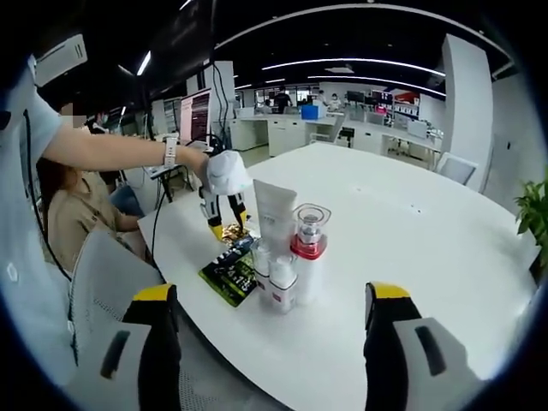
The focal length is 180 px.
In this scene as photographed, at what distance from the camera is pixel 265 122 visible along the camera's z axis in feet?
11.825

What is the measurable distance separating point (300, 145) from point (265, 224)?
2.710 metres

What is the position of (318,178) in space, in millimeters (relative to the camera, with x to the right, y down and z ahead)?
(174, -103, 664)

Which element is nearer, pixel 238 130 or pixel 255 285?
pixel 255 285

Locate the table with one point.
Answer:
(445, 248)

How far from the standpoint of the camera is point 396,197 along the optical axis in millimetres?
518

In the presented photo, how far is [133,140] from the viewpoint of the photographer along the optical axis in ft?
0.797

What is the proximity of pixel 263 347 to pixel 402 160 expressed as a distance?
3962mm

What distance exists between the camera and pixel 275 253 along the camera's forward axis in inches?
8.16

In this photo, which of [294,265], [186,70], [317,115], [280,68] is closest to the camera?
[294,265]

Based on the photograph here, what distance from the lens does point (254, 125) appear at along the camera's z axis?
355.3cm

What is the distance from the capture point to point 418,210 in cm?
44.3

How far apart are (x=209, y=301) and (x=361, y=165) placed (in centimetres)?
82.9

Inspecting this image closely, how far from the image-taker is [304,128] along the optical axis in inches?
99.51

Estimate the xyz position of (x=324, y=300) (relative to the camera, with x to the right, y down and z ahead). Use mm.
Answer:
(86, 155, 257)

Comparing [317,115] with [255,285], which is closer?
[255,285]

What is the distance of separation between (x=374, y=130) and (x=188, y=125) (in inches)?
89.13

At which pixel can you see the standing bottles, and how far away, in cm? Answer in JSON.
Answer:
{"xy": [287, 248], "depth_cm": 20.9}

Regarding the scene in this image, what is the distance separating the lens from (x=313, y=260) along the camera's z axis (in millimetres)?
194
